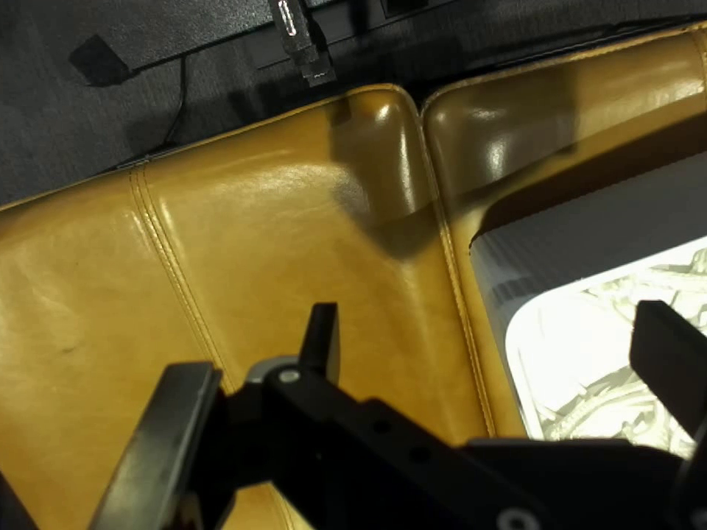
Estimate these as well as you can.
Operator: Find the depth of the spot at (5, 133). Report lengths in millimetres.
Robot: 1248 mm
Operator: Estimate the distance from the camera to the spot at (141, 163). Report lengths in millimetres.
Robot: 443 mm
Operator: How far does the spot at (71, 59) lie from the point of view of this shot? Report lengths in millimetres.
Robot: 368 mm
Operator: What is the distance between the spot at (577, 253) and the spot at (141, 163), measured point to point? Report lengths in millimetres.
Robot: 337 mm
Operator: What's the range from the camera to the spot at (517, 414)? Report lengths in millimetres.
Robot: 459 mm
